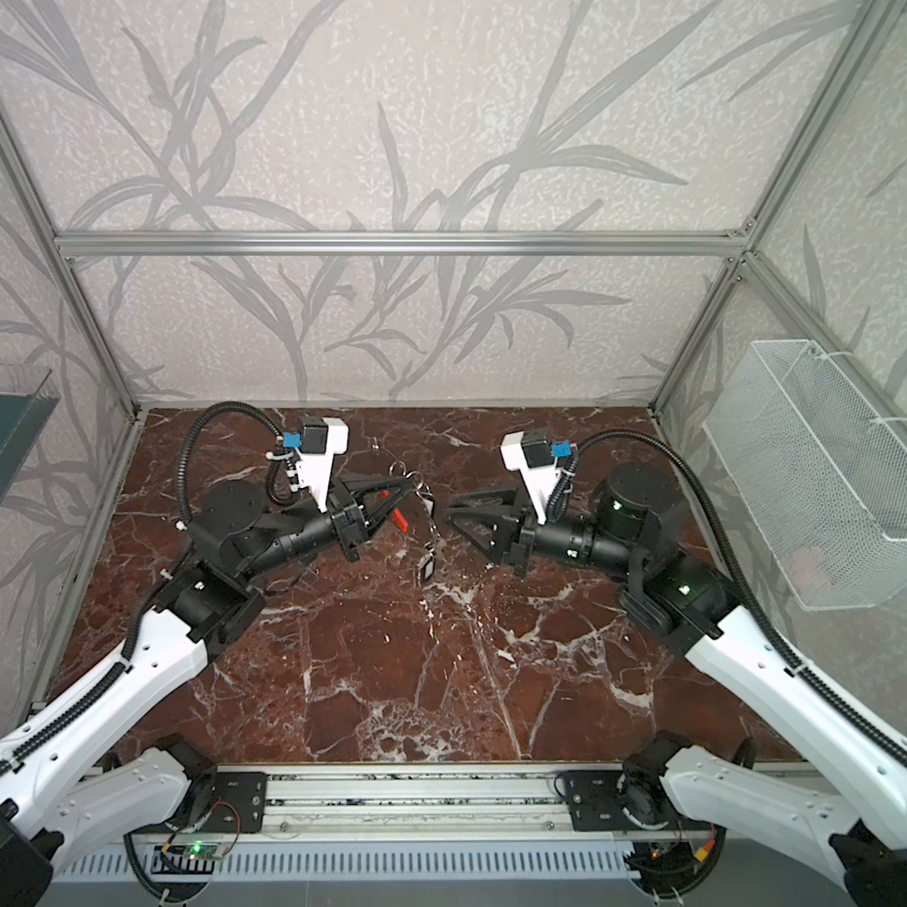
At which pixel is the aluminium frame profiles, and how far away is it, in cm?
(72, 246), 95.7 cm
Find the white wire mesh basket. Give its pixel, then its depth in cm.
(860, 524), 62.8 cm
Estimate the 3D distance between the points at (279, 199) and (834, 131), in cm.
84.3
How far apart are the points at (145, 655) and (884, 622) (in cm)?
91.1
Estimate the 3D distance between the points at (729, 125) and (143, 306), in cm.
104.3
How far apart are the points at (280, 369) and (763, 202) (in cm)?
92.8
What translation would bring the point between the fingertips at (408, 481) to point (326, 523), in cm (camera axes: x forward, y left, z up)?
-4.6, 8.8, -4.1
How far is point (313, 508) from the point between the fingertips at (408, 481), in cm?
11.3
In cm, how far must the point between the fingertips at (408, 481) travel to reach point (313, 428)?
13.3
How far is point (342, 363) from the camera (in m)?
1.20
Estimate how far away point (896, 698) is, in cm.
72.5
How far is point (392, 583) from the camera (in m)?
0.97
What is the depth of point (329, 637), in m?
0.91
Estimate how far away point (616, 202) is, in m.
0.94
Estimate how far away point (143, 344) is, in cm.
115.6
